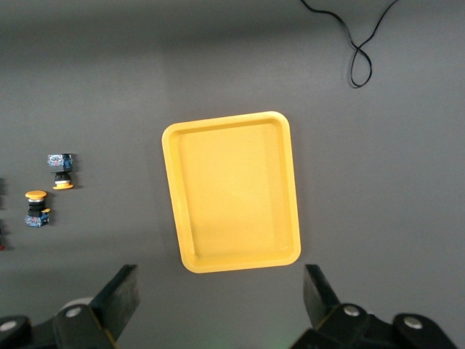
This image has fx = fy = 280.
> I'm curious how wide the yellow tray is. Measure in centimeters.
26.8 cm.
